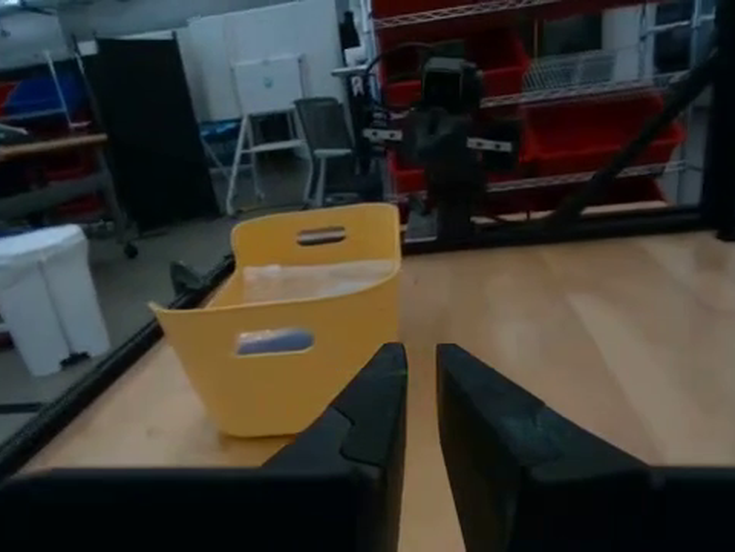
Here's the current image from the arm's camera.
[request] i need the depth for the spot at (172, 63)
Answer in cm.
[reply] Roughly 436.8 centimetres
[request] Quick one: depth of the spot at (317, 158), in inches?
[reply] Roughly 125.7 inches
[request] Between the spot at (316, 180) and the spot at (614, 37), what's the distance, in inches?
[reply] Roughly 72.0 inches
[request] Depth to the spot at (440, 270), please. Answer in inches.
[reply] Roughly 27.0 inches
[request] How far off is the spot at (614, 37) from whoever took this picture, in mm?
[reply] Roughly 2270 millimetres
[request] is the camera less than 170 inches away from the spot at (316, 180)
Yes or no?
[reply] Yes
